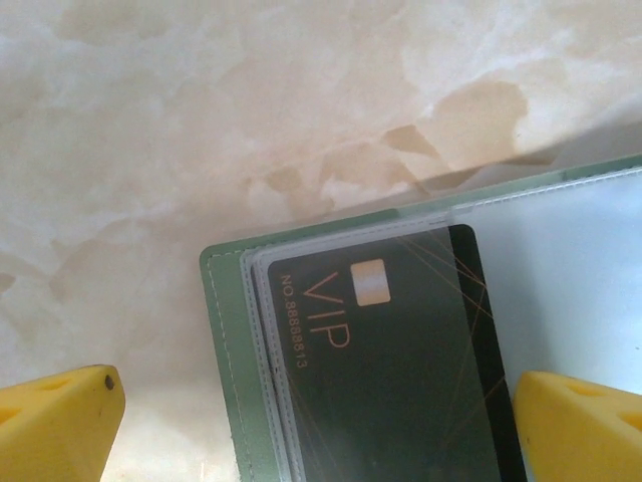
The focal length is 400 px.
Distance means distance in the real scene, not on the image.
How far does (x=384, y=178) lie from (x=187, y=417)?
0.092m

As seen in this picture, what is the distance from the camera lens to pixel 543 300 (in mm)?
99

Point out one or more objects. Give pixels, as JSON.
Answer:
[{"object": "clear sleeve", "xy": [562, 261]}]

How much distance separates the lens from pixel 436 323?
9.8cm

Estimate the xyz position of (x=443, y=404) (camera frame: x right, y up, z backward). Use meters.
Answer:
(0.032, -0.039, -0.097)

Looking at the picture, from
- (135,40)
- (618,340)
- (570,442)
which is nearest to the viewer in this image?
(570,442)

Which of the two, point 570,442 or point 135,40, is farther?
point 135,40

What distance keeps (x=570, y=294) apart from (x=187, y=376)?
0.108m

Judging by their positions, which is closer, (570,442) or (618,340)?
(570,442)

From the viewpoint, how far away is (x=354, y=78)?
113 millimetres

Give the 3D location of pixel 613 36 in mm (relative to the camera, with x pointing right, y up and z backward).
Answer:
(82, 57, -107)

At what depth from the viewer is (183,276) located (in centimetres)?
11.8

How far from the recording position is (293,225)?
11.5 centimetres

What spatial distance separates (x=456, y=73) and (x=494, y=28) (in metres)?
0.016

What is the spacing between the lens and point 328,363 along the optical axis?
10.0 cm

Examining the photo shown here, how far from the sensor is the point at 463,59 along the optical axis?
0.110 meters

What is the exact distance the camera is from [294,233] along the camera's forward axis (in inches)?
4.34

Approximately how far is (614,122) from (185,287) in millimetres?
130
